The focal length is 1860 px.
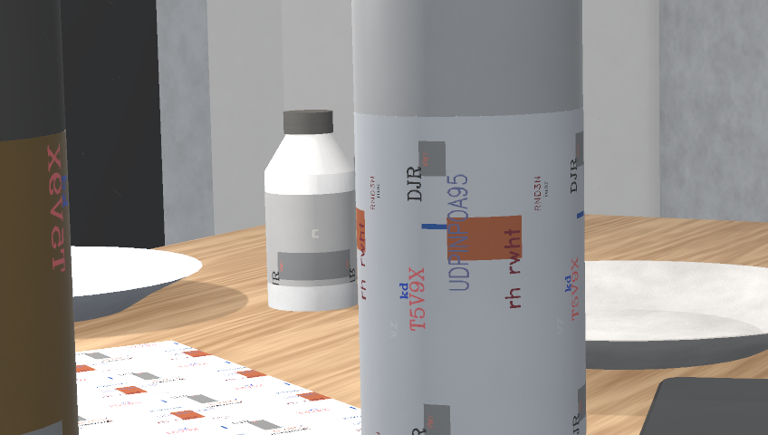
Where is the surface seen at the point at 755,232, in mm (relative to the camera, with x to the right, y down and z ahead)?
(284, 11, 1426)

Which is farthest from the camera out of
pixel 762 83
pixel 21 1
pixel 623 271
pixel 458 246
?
pixel 762 83

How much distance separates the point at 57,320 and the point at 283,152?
2.117 feet

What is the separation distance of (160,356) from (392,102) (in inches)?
16.84

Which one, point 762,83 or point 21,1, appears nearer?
point 21,1

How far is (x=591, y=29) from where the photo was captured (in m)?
4.82

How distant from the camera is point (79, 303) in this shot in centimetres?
106.3

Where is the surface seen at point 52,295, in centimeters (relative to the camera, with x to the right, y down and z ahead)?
(-8.4, 2.0, 47.5)

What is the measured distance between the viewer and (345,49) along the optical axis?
179.25 inches

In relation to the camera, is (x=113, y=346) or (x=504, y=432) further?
(x=113, y=346)

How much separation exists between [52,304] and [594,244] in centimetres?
93.7

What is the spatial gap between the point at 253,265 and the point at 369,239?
2.323 feet

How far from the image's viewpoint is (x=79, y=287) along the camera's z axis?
47.30 inches

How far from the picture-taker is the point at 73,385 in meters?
0.49

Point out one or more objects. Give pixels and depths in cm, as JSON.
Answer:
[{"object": "bottle", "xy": [311, 217], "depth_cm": 111.0}]

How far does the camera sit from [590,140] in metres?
4.85

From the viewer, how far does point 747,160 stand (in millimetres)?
4562

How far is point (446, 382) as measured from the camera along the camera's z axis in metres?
0.59
